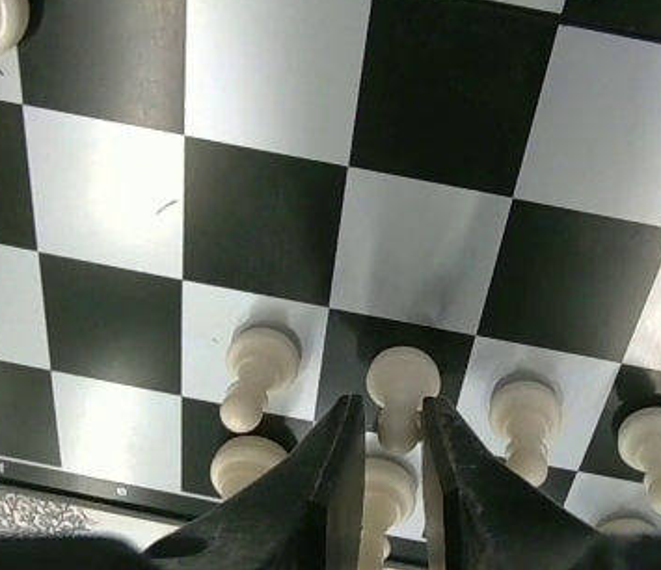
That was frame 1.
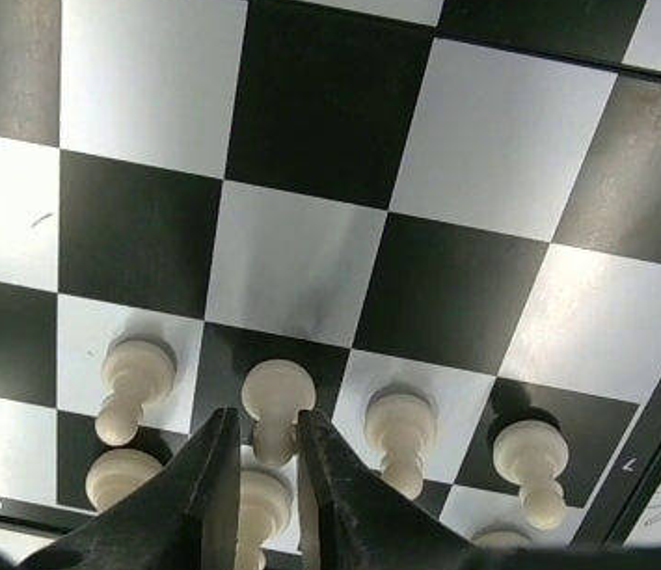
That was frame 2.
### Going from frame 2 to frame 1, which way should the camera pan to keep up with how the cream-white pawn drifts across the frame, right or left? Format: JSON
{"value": "right"}

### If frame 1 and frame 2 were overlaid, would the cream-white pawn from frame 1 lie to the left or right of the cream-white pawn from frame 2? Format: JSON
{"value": "right"}

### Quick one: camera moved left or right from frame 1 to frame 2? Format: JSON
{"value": "right"}

